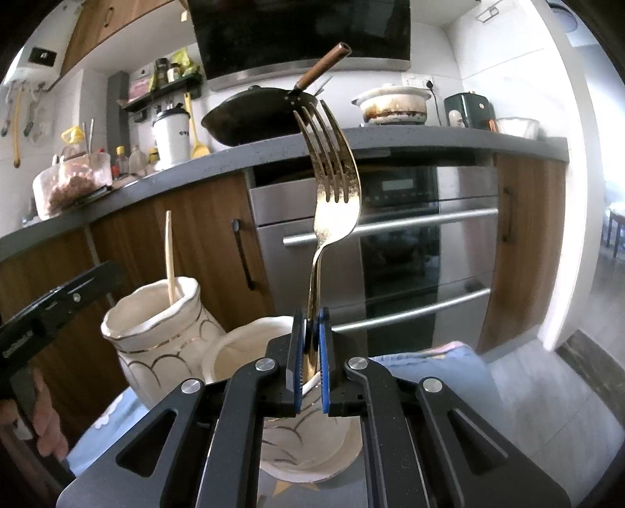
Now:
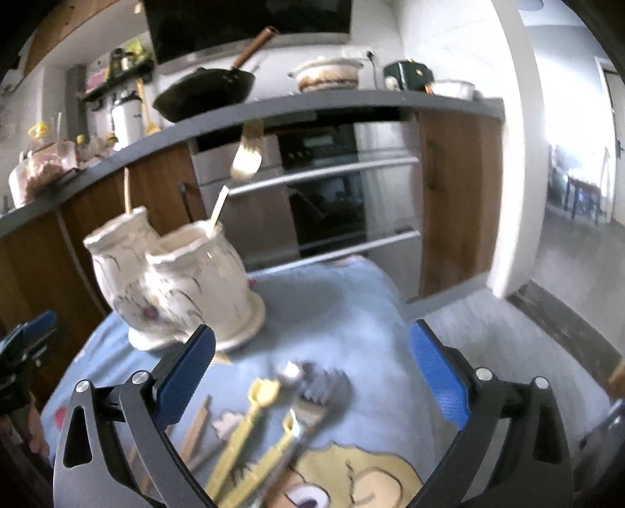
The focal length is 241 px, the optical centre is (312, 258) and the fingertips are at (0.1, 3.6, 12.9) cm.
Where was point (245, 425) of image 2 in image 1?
out of view
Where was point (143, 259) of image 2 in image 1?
[198, 374]
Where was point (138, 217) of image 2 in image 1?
[187, 305]
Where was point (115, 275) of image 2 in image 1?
[152, 388]
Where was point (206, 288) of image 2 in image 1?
[310, 437]
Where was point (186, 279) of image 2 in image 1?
[280, 431]
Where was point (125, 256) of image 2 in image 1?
[168, 368]
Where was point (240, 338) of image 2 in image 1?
[332, 471]
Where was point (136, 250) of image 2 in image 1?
[187, 360]
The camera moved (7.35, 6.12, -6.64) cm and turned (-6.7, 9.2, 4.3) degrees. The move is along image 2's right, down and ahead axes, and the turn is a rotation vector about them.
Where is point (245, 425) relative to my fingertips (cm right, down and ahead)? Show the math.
Same point in image 1: out of view, so can't triangulate
Depth by eye: about 14.1 cm
Right of the camera: about -5.0 cm
Down from the camera: about 12.4 cm
Offset = (right, down, depth) - fingertips = (-5.0, 12.4, 14.1) - (0.1, 3.6, 12.9) = (-5.1, 8.8, 1.2) cm
Between the fingers? no
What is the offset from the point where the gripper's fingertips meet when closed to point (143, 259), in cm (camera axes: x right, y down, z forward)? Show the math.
Same point in image 1: (198, 374)
Lens distortion: too large to triangulate
Depth by eye: about 18.5 cm
Right of the camera: about -15.8 cm
Down from the camera: about 0.1 cm
Offset = (right, down, depth) - fingertips = (-15.8, 0.1, 18.5) - (0.1, 3.6, 12.9) = (-15.9, -3.5, 5.6) cm
Between the fingers? no
